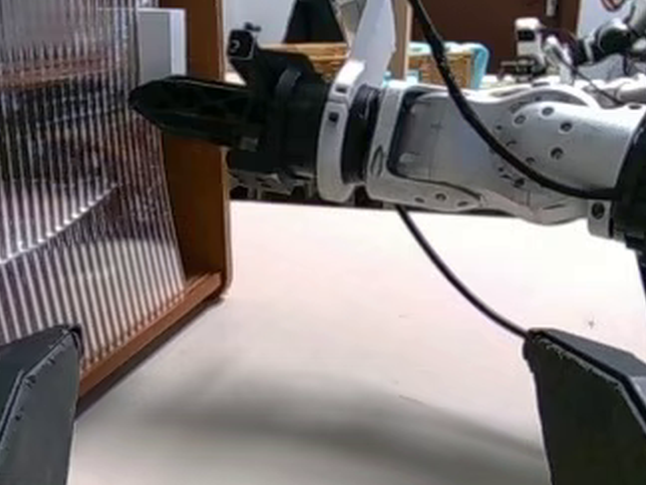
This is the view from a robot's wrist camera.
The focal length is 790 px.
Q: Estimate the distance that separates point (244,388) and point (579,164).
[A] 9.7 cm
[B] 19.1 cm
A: B
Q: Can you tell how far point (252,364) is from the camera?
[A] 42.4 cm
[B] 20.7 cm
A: A
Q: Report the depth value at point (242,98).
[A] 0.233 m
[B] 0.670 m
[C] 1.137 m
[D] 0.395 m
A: D
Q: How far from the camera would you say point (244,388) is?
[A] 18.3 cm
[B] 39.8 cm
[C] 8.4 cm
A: B
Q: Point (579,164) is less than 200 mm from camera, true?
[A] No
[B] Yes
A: A
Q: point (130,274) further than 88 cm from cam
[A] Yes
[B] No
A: B
